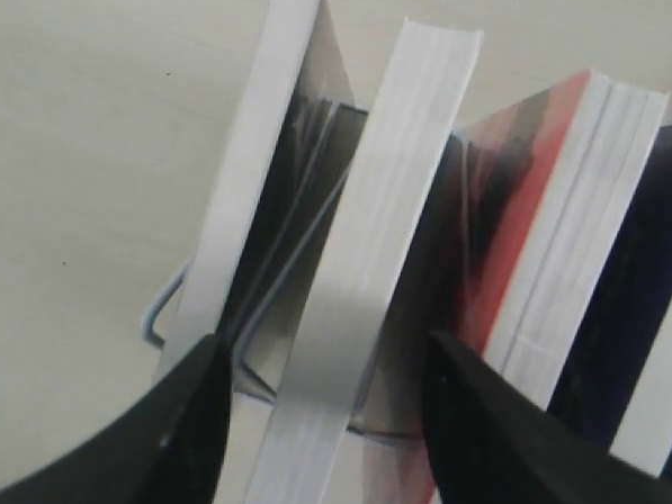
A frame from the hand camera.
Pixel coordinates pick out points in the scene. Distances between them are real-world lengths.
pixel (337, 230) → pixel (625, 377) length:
70mm
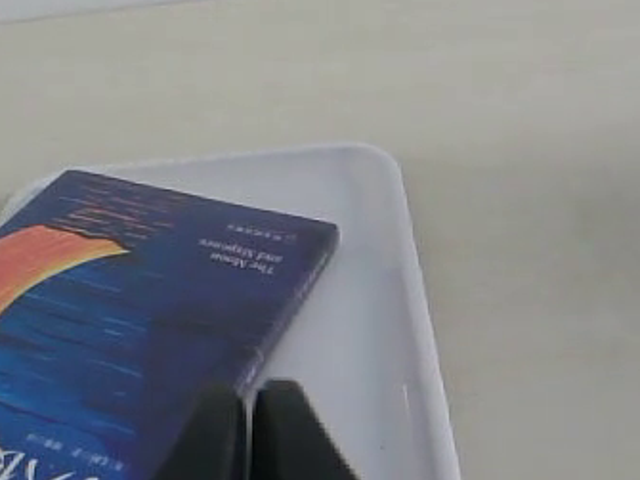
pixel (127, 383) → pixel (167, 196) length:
122mm
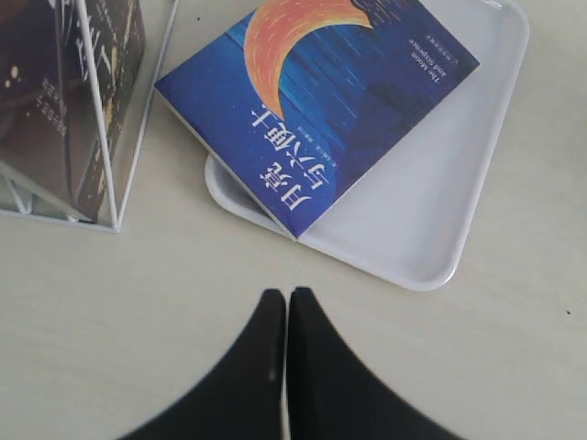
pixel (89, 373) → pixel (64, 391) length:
18mm
